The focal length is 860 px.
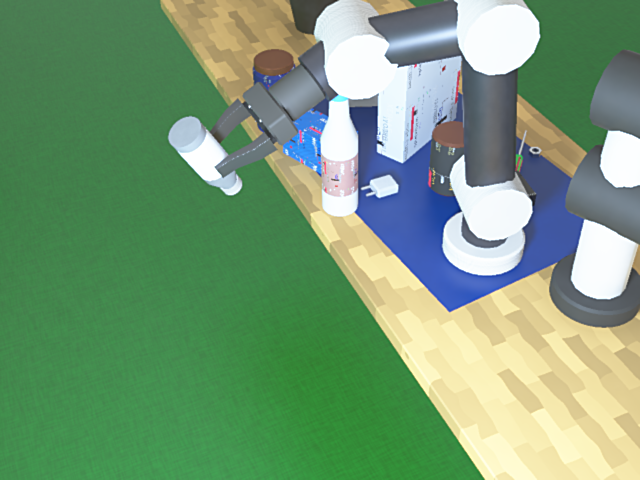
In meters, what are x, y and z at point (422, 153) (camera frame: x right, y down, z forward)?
(0.187, -0.157, 1.567)

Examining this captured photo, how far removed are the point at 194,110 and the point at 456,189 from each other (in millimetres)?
1674

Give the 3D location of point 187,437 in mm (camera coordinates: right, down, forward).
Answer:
(-287, 428, 1866)

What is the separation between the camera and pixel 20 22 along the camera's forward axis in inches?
129.97

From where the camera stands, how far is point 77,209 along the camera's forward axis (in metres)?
2.453

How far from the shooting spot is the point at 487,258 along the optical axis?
1.305 meters

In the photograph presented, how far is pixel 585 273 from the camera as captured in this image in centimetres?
122.6

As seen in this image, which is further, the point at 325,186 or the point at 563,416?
the point at 325,186

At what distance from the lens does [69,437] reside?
187.3cm

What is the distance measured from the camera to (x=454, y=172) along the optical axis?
1313mm

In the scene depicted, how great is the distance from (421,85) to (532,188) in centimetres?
26.1

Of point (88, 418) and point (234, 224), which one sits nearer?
point (88, 418)

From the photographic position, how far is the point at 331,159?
136.7 cm

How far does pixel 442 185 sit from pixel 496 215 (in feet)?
0.701

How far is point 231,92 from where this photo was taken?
5.700ft

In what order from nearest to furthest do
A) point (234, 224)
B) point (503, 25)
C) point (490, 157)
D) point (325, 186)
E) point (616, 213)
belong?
point (503, 25), point (616, 213), point (490, 157), point (325, 186), point (234, 224)

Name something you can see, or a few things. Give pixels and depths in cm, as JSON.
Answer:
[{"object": "bottle", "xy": [339, 160], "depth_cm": 136.5}, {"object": "plug", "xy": [382, 186], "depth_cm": 146.9}]

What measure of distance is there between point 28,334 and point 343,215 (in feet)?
3.398
